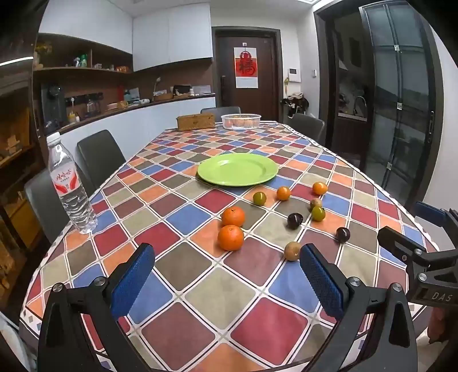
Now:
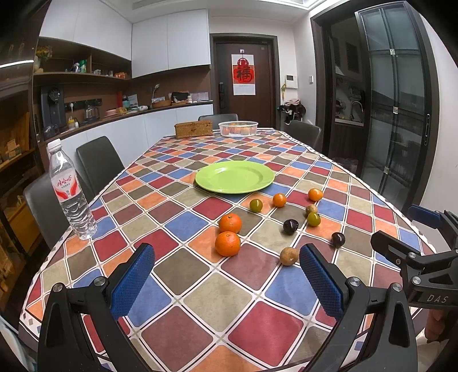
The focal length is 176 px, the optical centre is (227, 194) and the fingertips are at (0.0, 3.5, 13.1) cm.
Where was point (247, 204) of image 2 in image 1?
[250, 197]
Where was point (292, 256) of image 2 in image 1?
[296, 251]
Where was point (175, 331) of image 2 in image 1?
[177, 329]
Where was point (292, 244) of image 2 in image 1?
[297, 239]
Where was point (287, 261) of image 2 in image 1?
[291, 256]
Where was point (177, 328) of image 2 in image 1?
[178, 326]
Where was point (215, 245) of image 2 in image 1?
[218, 239]
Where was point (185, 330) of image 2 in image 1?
[186, 327]
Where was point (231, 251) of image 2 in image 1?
[234, 245]
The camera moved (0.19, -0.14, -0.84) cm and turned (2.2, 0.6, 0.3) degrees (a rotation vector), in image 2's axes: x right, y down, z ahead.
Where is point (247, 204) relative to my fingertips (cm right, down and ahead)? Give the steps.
Same point in image 1: (250, 197)
Lens distortion: small
Corrected for the turn = (250, 197) rotated by (-2.2, -0.6, -0.3) degrees = (248, 204)
Parallax in x = 248 - 247 = 1 px, too small to triangulate
Depth by eye: about 38.9 cm
Right of the camera = (x - centre x) * depth / focal length = (247 - 227) * 38.9 / 176 = 4.4 cm
Down from the camera = (y - centre y) * depth / focal length = (204 - 194) * 38.9 / 176 = 2.2 cm
From the fingertips = (right, down, depth) - fingertips = (4.4, 2.2, 38.9) - (0.0, 3.5, 13.1) = (4.4, -1.3, 25.8) cm
Would closing now pinch that exact spot? no
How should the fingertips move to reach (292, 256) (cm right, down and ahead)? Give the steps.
Same point in image 1: (296, 251)
Lens distortion: small
Corrected for the turn = (296, 251) rotated by (-2.2, -0.6, -0.3) degrees = (295, 258)
Parallax in x = 295 - 292 = 3 px, too small to triangulate
Depth by eye: about 22.7 cm
Right of the camera: about 9.2 cm
Down from the camera: about 8.8 cm
From the fingertips = (right, down, depth) - fingertips = (9.2, 8.8, 22.7) - (0.0, 3.5, 13.1) = (9.2, 5.3, 9.6) cm
Would closing now pinch that exact spot? no
